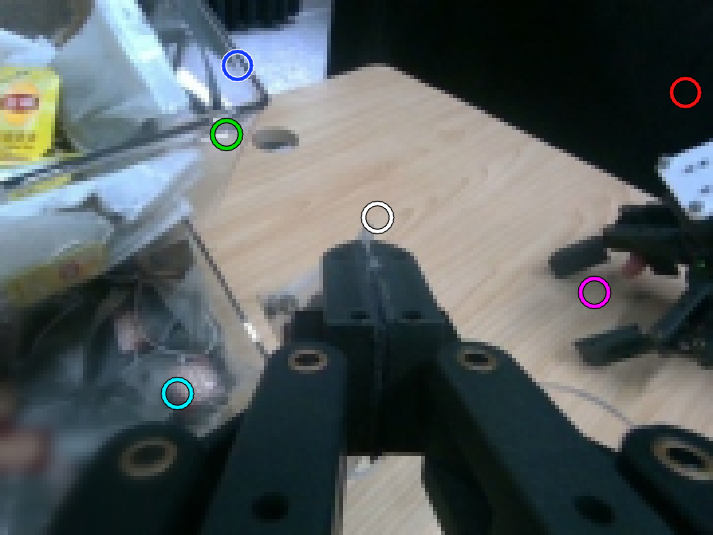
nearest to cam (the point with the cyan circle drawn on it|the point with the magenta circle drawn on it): the point with the cyan circle drawn on it
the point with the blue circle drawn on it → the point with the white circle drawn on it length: 11.7 inches
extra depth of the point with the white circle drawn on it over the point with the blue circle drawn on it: 11.5 inches
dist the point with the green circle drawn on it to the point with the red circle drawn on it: 47.9 inches
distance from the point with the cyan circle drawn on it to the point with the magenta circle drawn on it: 12.8 inches
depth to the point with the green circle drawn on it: 5.4 inches
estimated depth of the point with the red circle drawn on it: 41.7 inches
